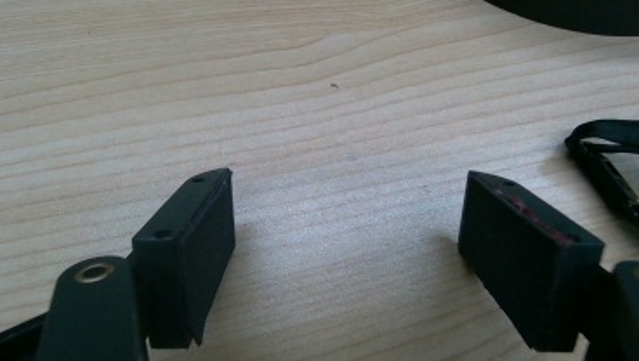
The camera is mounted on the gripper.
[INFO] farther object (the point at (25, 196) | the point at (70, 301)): The point at (25, 196)
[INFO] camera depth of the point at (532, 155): 12.3 cm
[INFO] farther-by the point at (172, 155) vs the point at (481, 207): 3.5 cm
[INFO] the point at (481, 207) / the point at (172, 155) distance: 9.1 cm
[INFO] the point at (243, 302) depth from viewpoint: 9.8 cm
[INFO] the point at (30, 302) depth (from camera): 9.6 cm
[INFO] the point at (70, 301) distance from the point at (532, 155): 12.8 cm
